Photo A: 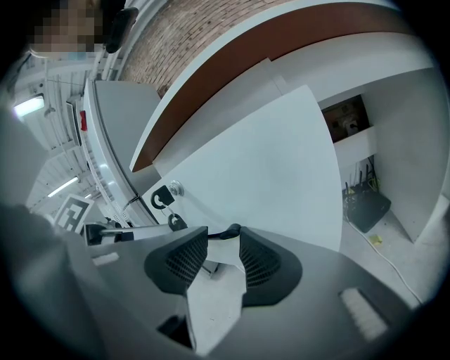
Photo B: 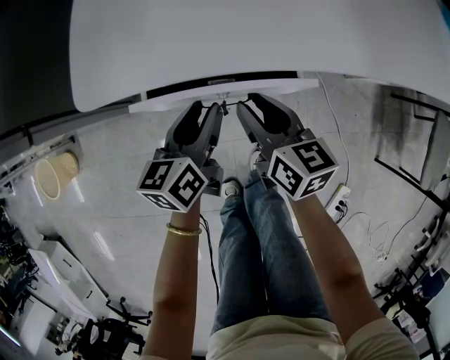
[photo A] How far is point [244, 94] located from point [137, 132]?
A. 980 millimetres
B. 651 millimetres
B
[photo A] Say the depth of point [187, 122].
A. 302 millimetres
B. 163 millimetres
B
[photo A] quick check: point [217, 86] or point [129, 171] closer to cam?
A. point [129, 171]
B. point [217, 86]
B
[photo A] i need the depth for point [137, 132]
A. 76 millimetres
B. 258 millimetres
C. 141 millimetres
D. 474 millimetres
D
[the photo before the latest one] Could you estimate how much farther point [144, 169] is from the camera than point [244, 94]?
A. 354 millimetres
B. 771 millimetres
A
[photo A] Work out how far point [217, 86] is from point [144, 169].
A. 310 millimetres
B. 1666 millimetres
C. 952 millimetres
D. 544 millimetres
D
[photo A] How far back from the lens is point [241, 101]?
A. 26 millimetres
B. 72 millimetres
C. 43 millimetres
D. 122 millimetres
D
